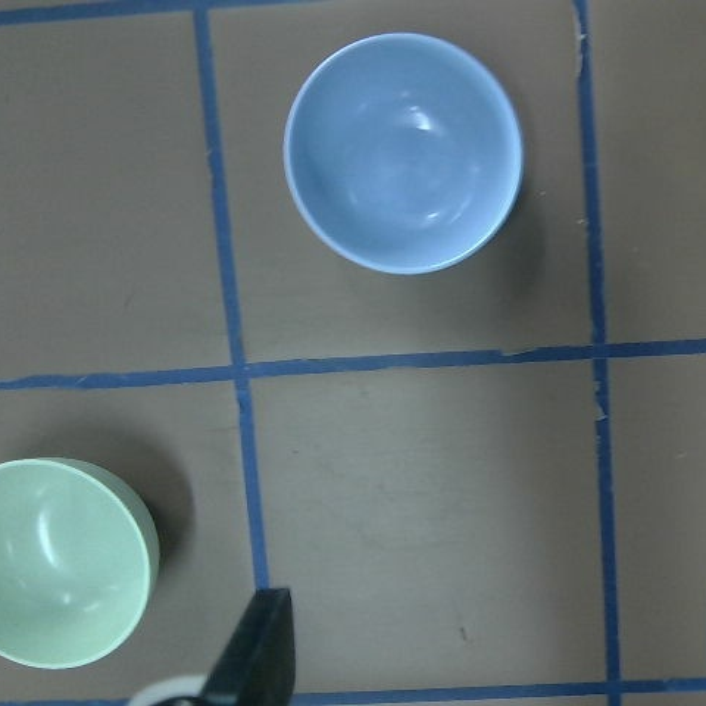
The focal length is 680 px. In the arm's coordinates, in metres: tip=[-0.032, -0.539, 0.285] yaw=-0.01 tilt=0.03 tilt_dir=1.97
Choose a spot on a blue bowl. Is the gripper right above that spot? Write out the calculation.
Blue bowl: pixel (402, 143)
Where the gripper would land: (471, 403)
Gap right in the image ≈ -0.041 m
Gap up in the image ≈ 0.169 m
Image right, in the arm's axes = (cos(yaw), sin(yaw)) = (cos(-0.01), sin(-0.01)) = (1.000, -0.010)
Image up, in the arm's axes = (-sin(yaw), cos(yaw)) = (0.010, 1.000)
Move = gap right · image right + gap up · image up = -0.041 · (1.000, -0.010) + 0.169 · (0.010, 1.000) = (-0.039, 0.169) m
New position = tip + move = (-0.032, -0.539) + (-0.039, 0.169) = (-0.071, -0.370) m
Length of the move = √((-0.039)² + 0.169²) = 0.173 m
Lined up (within 0.02 m)? 0.173 ≥ 0.02, so no
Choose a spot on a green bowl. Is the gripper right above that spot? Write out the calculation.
Green bowl: pixel (62, 536)
Where the gripper would land: (471, 403)
Gap right in the image ≈ -0.282 m
Gap up in the image ≈ -0.085 m
Image right, in the arm's axes = (cos(yaw), sin(yaw)) = (cos(-0.01), sin(-0.01)) = (1.000, -0.010)
Image up, in the arm's axes = (-sin(yaw), cos(yaw)) = (0.010, 1.000)
Move = gap right · image right + gap up · image up = -0.282 · (1.000, -0.010) + (-0.085) · (0.010, 1.000) = (-0.283, -0.082) m
New position = tip + move = (-0.032, -0.539) + (-0.283, -0.082) = (-0.315, -0.621) m
Length of the move = √((-0.283)² + (-0.082)²) = 0.295 m
Lined up (within 0.02 m)? 0.295 ≥ 0.02, so no
